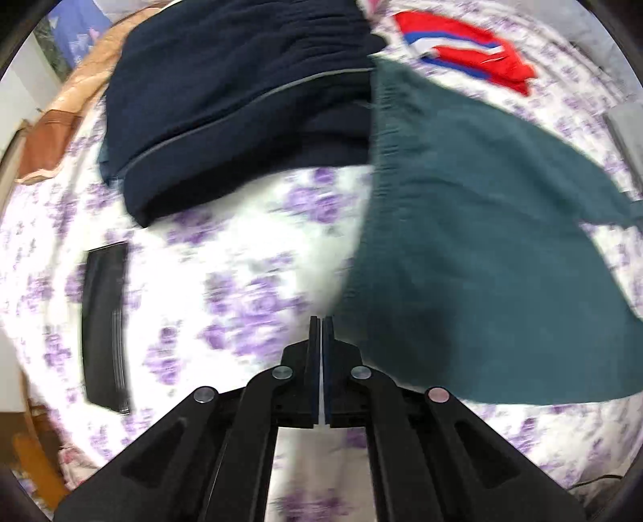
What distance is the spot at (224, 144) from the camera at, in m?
0.120 m
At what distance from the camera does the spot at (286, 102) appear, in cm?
12.3 cm
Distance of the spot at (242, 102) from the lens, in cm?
11.7 cm
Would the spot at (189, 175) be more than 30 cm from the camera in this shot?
no
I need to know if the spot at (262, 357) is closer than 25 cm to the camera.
yes
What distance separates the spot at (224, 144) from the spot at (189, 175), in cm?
2.7 cm
